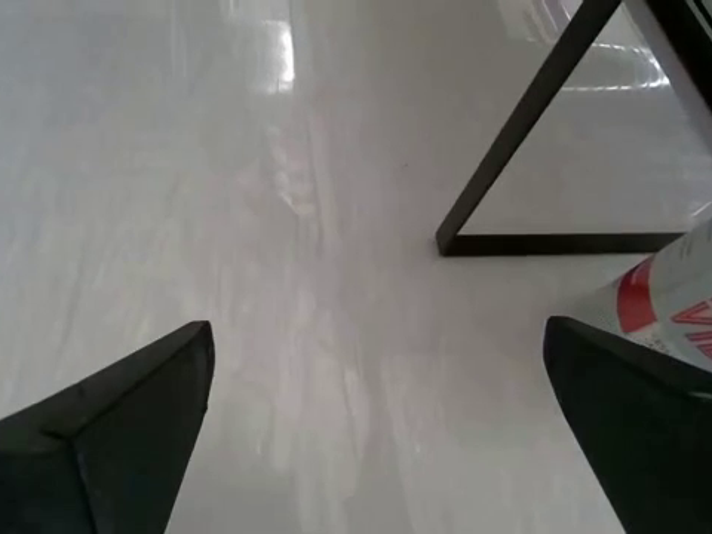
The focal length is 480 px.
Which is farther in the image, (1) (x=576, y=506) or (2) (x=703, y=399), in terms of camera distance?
(1) (x=576, y=506)

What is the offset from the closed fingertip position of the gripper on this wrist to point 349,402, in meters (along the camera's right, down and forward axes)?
(-0.008, 0.033, 0.071)

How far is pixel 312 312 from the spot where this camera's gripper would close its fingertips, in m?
0.088

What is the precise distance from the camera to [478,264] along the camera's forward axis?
0.723ft

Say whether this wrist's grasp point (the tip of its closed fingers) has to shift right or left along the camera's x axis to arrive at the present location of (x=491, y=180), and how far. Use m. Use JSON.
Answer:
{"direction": "right", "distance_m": 0.043}

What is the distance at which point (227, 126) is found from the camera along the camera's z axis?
0.229 meters

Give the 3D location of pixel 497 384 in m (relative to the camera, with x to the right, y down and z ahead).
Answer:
(0.057, 0.047, 0.196)

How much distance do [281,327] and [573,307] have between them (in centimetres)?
13.1

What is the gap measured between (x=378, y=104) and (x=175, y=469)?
0.213 metres

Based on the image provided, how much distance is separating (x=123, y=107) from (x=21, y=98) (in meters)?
0.046

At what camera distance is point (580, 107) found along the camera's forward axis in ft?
0.931

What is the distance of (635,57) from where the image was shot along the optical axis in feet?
1.041

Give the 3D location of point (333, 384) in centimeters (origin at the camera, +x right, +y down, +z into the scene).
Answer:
(-0.9, 4.5, 18.2)

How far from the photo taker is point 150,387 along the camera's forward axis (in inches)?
3.01

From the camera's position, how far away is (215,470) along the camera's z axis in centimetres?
16.1

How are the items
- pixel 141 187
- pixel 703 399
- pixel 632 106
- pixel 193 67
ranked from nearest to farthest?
pixel 703 399, pixel 141 187, pixel 193 67, pixel 632 106

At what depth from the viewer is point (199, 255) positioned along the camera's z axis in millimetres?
196

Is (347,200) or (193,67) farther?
(193,67)

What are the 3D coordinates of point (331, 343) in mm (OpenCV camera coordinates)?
(-10, 30, 190)

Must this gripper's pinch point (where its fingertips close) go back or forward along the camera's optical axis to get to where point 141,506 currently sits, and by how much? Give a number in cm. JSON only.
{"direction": "back", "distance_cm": 3.5}

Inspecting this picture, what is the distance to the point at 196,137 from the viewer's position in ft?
0.731

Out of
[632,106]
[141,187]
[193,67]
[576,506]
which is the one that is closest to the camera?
[576,506]

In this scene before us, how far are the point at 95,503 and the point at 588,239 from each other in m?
0.232

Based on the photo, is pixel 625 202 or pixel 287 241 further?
pixel 625 202

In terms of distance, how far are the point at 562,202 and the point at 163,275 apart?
0.636 ft

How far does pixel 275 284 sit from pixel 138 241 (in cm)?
5.9

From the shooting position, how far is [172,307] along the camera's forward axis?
0.184 meters
